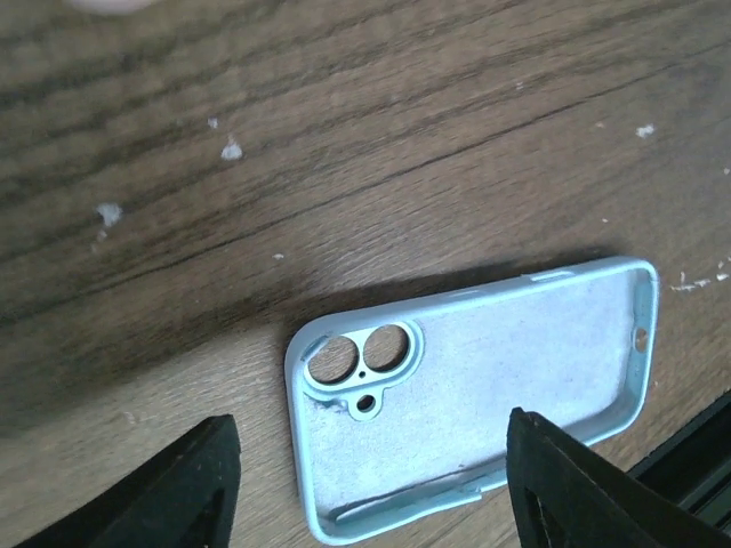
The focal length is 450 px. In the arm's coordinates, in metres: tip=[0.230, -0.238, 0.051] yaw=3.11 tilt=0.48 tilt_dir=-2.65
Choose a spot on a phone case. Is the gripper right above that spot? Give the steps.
Phone case: at (554, 343)
Where the gripper would land: (312, 367)
Error right in the image ≈ 0.096 m
Error up in the image ≈ -0.007 m (measured in the arm's xy plane; from this camera angle, the point appears above the landing spot)
Image right, in the arm's axes = (cos(yaw), sin(yaw)) = (cos(3.11), sin(3.11)) = (-1.000, 0.032)
Image up, in the arm's axes = (-sin(yaw), cos(yaw)) = (-0.032, -1.000)
Move = error right · image right + error up · image up = 0.096 · (-1.000, 0.032) + (-0.007) · (-0.032, -1.000) = (-0.096, 0.010) m
New position = tip + move = (0.230, -0.238) + (-0.096, 0.010) = (0.134, -0.228) m
Length of the move = √((-0.096)² + 0.010²) = 0.097 m
Lined up (within 0.02 m)? 0.097 ≥ 0.02, so no
